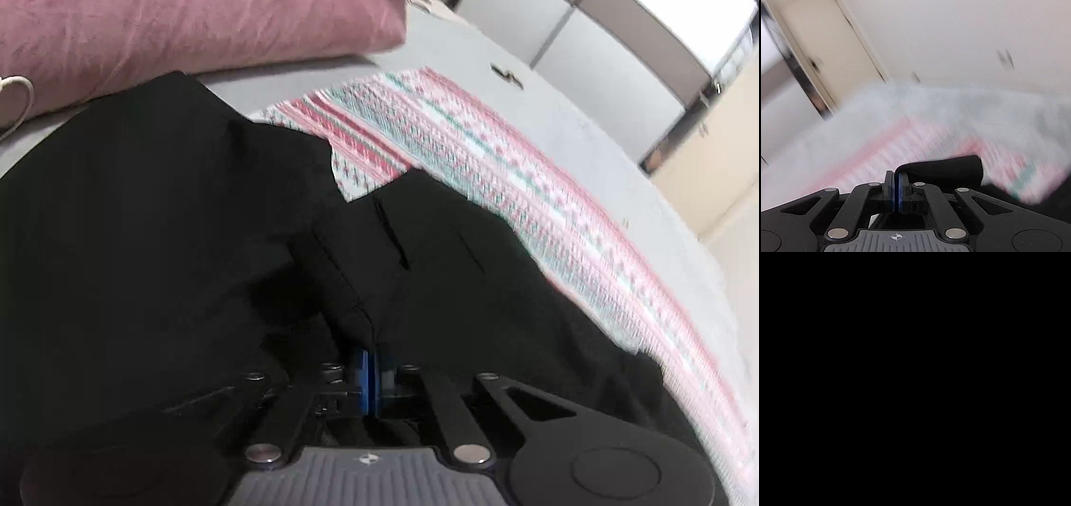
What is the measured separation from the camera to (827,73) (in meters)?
2.330

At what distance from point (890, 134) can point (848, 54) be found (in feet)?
7.221

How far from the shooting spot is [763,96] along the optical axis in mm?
1611

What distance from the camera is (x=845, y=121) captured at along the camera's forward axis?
3.352ft

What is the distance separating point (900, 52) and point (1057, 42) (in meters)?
1.622

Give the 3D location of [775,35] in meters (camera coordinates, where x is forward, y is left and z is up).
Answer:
(1.541, 1.422, 0.953)

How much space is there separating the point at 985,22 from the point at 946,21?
0.329m

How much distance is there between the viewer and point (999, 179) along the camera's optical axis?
0.986 ft

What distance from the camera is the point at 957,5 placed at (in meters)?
1.127

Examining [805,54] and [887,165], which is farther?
[805,54]

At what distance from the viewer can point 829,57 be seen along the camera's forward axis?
2318 mm

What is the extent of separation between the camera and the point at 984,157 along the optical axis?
1.170 ft

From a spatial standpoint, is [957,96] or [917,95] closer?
[957,96]

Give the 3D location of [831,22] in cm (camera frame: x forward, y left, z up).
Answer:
(223.3, 108.6, 138.6)

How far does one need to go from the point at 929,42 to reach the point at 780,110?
1605 mm

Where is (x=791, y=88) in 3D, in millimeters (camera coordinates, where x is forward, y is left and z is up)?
(1755, 1260, 395)

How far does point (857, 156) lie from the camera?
61.2 centimetres

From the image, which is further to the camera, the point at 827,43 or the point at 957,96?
the point at 827,43

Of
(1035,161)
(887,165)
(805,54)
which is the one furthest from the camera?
(805,54)

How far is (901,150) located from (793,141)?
183.6 cm

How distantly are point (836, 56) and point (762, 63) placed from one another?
1.014 m

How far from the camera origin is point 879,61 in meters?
2.592

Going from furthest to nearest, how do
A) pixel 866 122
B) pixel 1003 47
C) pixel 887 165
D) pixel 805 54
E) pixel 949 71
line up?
pixel 805 54 > pixel 949 71 > pixel 1003 47 > pixel 866 122 > pixel 887 165
